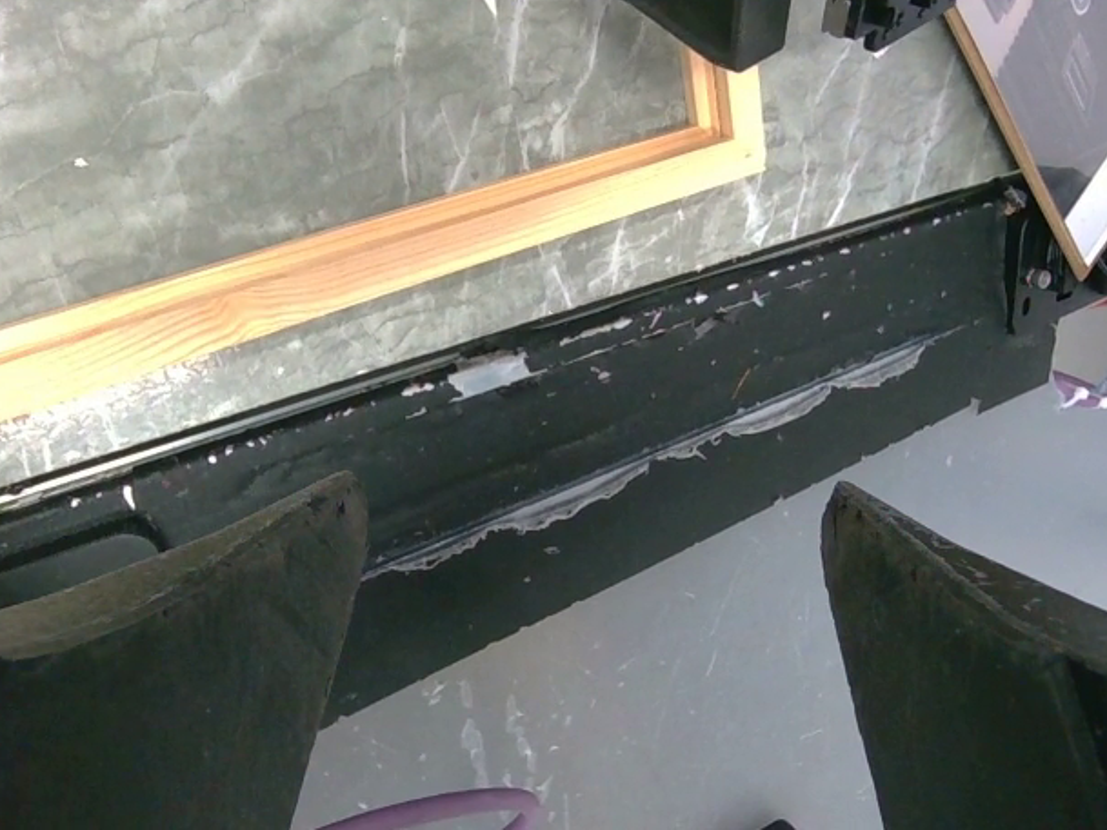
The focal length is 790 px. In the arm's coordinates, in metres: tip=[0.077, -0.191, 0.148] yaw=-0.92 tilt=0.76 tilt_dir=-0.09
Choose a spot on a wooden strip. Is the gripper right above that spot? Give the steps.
Wooden strip: at (19, 367)
Going straight down, the gripper lands at: (378, 325)
Offset right in the picture ≈ -0.097 m
Offset up in the picture ≈ 0.003 m
Picture right, in the arm's axes = (cos(yaw), sin(yaw)) = (cos(-0.92), sin(-0.92)) = (0.606, -0.796)
Picture up, in the arm's axes = (-sin(yaw), cos(yaw)) = (0.796, 0.606)
Move = offset right · picture right + offset up · picture up = -0.097 · (0.606, -0.796) + 0.003 · (0.796, 0.606) = (-0.056, 0.079) m
New position = tip + move = (0.077, -0.191) + (-0.056, 0.079) = (0.021, -0.112) m
Distance to move = √((-0.056)² + 0.079²) = 0.097 m
Lined up (within 0.02 m)? 0.097 ≥ 0.02, so no
